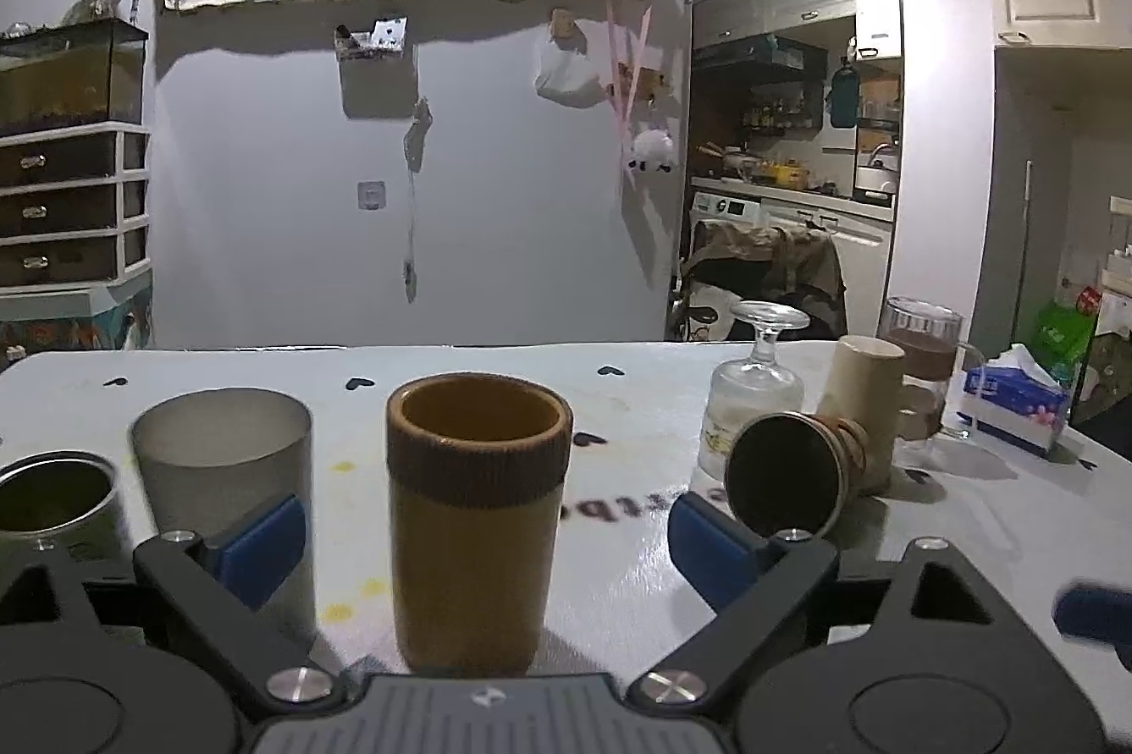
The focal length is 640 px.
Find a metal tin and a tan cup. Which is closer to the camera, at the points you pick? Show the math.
Metal tin: at (57, 498), depth ≈ 25.1 cm
Tan cup: at (480, 448), depth ≈ 21.3 cm
Compare the depths: 21.3 < 25.1
Closer to the camera: tan cup
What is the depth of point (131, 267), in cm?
107.0
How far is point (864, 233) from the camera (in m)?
2.015
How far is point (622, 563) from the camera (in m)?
0.343
